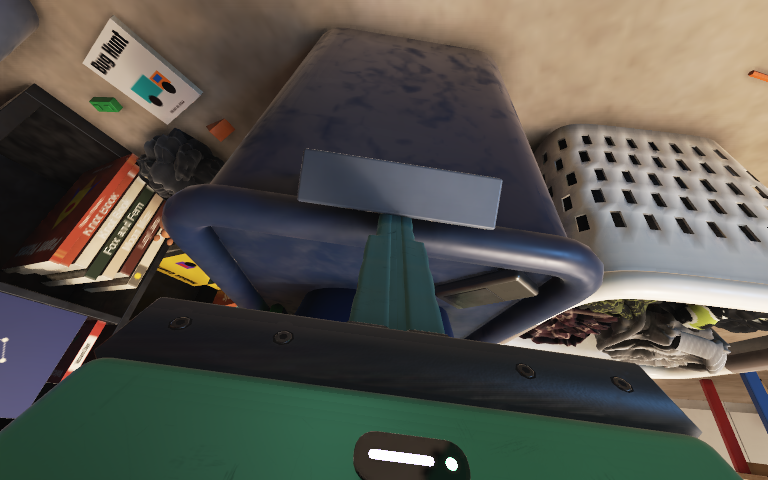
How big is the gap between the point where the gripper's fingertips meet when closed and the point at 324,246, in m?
0.101

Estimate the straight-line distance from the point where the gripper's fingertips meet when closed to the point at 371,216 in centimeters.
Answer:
2.4

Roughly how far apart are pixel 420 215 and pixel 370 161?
4.7 centimetres

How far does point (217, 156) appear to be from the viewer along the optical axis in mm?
729

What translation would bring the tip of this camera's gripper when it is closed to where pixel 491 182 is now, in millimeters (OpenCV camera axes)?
(63, -29, -16)

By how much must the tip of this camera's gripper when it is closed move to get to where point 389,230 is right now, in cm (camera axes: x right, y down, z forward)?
(-0.3, 0.3, -3.8)

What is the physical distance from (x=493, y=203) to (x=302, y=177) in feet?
0.405

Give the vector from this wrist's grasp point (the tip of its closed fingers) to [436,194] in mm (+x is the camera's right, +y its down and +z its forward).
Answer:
(27, -21, -17)

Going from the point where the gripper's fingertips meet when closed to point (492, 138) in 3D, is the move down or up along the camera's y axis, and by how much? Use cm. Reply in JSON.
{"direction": "up", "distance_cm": 10.4}

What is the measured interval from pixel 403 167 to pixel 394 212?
0.096ft

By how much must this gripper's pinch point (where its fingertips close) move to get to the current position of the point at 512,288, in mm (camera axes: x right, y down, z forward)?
(117, 55, 79)

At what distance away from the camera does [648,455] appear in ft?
0.183

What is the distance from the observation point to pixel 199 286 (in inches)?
47.55

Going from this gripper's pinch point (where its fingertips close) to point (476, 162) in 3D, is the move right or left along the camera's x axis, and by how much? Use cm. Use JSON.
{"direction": "right", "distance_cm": 8.7}

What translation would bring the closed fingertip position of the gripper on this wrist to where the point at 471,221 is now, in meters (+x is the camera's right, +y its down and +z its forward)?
(0.050, -0.004, -0.015)

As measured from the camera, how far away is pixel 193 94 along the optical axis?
57.3 cm

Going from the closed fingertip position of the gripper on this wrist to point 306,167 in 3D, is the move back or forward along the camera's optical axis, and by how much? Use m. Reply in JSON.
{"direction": "back", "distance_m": 0.019}

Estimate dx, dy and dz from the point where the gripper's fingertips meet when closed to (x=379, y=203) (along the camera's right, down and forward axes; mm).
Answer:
(-9, -15, -17)

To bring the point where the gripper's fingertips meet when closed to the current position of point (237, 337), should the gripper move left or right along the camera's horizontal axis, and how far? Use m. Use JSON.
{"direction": "left", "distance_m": 0.040}

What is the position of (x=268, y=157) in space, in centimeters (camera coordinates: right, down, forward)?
(-10.5, -7.5, 27.1)
